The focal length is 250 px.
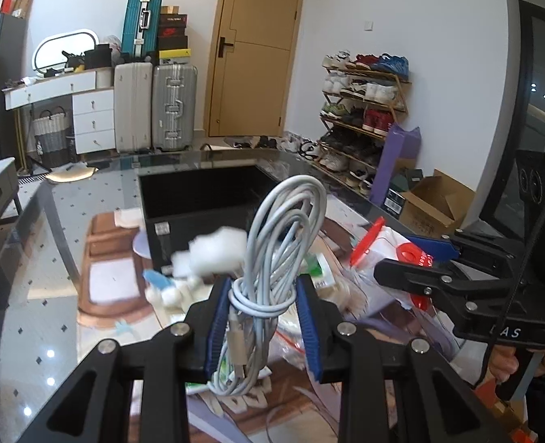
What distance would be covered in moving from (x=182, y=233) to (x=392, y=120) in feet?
5.241

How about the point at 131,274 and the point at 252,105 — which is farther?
the point at 252,105

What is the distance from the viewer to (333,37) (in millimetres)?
1805

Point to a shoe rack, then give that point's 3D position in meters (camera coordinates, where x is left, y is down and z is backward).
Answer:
[363, 109], at (-0.676, -0.820, -1.622)

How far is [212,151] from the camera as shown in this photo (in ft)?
2.147

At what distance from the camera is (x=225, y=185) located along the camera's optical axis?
0.356 m

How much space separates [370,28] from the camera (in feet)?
4.789

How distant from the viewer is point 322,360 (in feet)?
0.225

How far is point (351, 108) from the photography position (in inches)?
67.95

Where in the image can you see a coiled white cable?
(286,240)

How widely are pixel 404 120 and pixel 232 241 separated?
5.870 ft

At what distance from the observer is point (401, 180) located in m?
1.354

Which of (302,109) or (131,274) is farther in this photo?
(302,109)

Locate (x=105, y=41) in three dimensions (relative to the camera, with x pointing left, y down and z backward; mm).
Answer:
(1353, -1474, -1278)

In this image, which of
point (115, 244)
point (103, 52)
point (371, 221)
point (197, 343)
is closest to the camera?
point (197, 343)

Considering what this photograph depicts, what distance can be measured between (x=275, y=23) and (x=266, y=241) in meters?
2.810

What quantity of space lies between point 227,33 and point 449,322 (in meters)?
2.618

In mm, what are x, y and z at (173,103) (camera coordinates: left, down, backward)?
(741, -890, -1624)

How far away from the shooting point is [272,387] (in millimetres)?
165
